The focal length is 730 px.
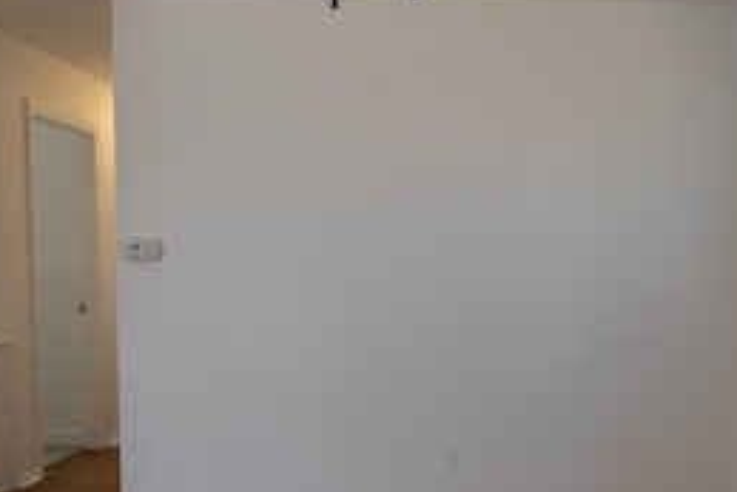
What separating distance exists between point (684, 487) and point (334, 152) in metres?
2.31

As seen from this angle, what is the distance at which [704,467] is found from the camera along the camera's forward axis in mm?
3161

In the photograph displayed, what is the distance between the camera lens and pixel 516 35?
3.44 m

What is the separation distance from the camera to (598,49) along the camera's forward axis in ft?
11.1

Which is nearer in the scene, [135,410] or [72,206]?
[135,410]

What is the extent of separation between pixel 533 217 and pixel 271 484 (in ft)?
5.83

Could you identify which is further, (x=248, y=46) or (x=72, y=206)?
(x=72, y=206)

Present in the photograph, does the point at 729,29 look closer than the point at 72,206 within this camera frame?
Yes

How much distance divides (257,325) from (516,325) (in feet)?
3.96

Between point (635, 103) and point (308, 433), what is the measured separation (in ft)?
7.20

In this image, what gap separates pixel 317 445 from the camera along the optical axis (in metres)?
3.53

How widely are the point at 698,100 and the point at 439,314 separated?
5.21 ft

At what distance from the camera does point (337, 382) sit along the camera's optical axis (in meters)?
3.53

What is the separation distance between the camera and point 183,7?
372 cm

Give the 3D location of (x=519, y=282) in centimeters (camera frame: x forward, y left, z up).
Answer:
(338, -73, -18)

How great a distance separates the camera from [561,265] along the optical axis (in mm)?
3352

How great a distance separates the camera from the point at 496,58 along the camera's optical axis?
346 cm

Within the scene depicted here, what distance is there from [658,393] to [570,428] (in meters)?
0.46

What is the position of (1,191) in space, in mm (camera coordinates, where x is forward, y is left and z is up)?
(4663, 1890, 241)

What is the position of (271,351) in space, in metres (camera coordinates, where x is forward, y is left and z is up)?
(3.59, 0.41, -0.51)

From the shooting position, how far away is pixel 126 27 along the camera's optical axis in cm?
376
